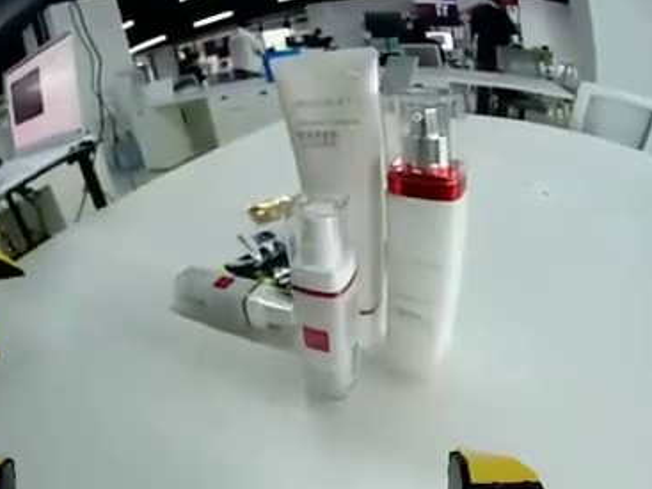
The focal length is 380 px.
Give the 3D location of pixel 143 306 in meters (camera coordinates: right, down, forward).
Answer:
(-0.173, 0.058, 0.325)

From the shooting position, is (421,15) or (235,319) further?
(421,15)

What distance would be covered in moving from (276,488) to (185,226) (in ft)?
1.280

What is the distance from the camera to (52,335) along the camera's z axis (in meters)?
0.293

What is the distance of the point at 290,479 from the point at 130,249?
0.380m

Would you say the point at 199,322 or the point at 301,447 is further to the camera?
the point at 199,322

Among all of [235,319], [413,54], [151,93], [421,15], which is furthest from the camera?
[421,15]

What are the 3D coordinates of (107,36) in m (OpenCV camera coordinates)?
(-2.363, -2.623, 3.462)

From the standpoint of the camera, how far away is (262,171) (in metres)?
0.659

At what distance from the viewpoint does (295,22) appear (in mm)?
4594

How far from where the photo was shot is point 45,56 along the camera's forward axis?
1.892 ft

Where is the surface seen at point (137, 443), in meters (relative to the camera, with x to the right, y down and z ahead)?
(-0.113, 0.125, 0.190)

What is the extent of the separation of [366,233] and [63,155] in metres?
0.646

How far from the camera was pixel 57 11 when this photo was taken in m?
2.957

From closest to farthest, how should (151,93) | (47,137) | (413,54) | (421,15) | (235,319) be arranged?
(235,319) → (47,137) → (151,93) → (413,54) → (421,15)

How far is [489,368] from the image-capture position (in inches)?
8.99

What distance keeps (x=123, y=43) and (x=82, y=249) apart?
4.473 meters

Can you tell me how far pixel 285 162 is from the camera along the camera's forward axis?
0.685 m

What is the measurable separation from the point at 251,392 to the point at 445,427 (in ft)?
0.413

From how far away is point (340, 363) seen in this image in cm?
20.4

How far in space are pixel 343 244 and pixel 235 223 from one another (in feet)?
1.038

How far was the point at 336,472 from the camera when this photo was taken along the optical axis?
0.175m

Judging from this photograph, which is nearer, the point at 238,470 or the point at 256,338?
the point at 238,470
